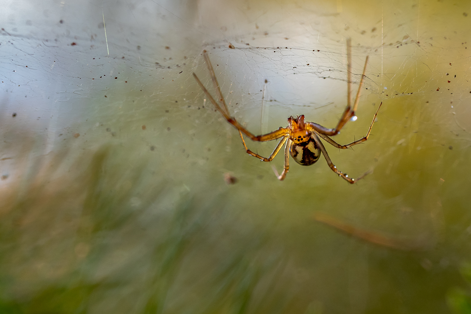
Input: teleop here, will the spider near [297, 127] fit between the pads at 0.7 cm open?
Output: nope
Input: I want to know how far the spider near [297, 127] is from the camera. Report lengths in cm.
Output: 2.8 cm
